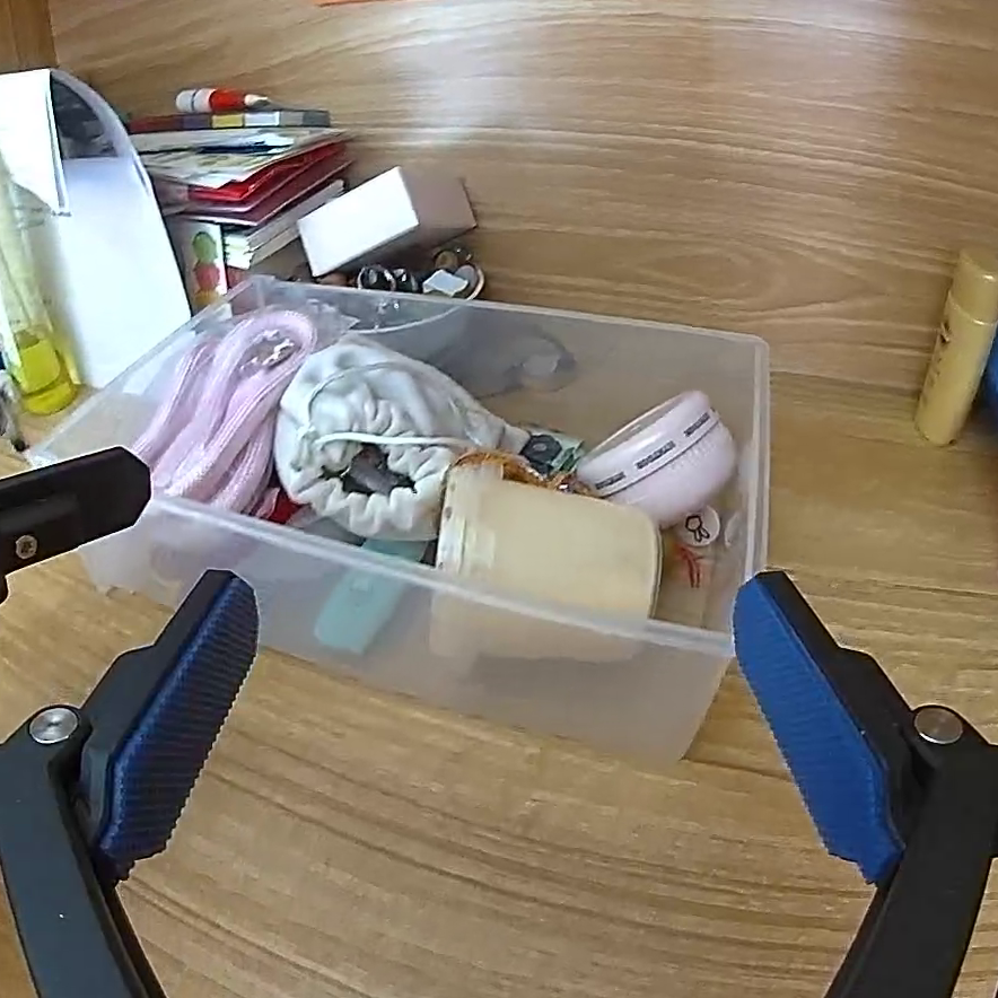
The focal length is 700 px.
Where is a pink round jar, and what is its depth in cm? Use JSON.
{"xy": [662, 447], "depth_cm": 24.6}
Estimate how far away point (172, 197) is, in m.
0.31
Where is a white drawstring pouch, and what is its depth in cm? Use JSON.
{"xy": [379, 430], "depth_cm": 24.3}
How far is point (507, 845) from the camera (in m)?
0.18
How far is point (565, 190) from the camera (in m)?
0.38
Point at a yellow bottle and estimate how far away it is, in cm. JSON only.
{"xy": [961, 351], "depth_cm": 28.9}
